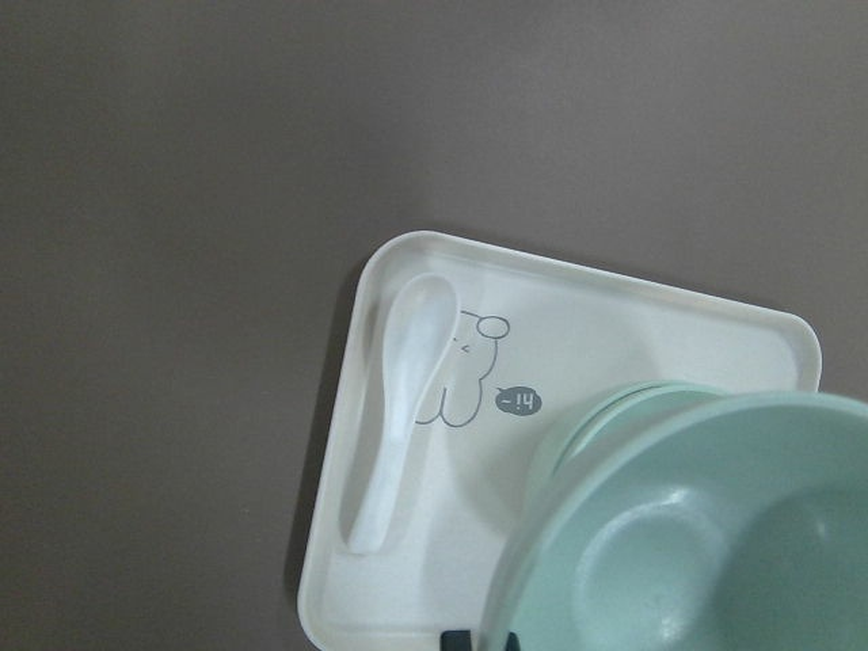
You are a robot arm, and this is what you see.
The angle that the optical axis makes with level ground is 71 degrees.
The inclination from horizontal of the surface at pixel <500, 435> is 0 degrees.
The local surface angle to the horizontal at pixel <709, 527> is 20 degrees.
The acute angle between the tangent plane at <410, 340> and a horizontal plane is 13 degrees.
